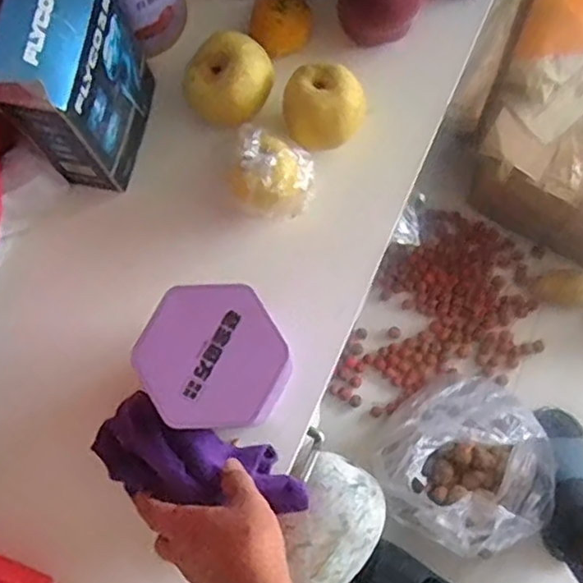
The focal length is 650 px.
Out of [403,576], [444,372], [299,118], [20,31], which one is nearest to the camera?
[20,31]

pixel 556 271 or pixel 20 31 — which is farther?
pixel 556 271

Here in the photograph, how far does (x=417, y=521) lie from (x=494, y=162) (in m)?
0.678

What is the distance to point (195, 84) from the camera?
62.2 cm

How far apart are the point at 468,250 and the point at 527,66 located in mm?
396

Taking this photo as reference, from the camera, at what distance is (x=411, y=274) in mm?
1374

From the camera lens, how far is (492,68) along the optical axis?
98.0 centimetres

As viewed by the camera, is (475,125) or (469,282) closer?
(475,125)

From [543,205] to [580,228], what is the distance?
0.084 m

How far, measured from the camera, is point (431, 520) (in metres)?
1.176

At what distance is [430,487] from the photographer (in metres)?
1.230

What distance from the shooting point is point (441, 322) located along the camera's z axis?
1367 millimetres

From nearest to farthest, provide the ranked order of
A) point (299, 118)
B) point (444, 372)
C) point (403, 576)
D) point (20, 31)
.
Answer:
1. point (20, 31)
2. point (299, 118)
3. point (403, 576)
4. point (444, 372)

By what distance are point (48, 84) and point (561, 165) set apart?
982mm

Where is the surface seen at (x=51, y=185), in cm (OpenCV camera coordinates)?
(-23.8, -10.4, 64.4)

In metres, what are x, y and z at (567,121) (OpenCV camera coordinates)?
(0.529, -0.324, 1.253)

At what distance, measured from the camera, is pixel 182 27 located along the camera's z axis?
700 millimetres

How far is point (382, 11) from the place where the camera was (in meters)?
0.635

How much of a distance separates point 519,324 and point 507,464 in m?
0.302

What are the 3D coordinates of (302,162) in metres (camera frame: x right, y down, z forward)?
(0.010, -0.120, 0.607)

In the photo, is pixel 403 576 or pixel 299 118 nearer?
pixel 299 118

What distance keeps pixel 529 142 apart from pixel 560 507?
67.7cm

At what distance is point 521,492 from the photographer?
48.14 inches
